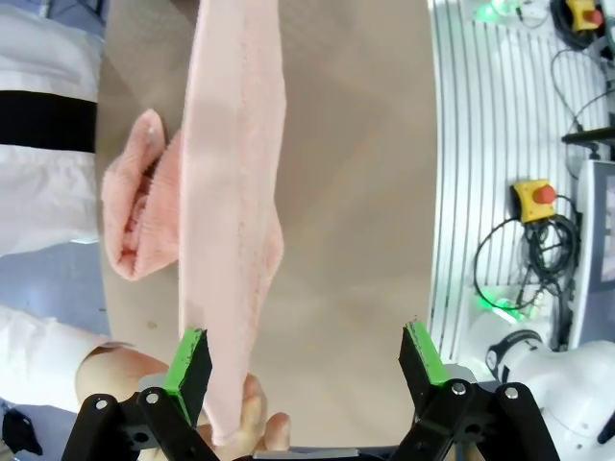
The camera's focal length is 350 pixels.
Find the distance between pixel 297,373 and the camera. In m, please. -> It's about 0.588m away.
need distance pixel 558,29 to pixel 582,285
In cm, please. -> Looks like 62.4cm.
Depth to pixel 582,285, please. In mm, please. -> The camera is 617mm from pixel 582,285.
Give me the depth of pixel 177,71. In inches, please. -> Roughly 20.3in.
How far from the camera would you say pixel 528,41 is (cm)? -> It's 59.8cm away.
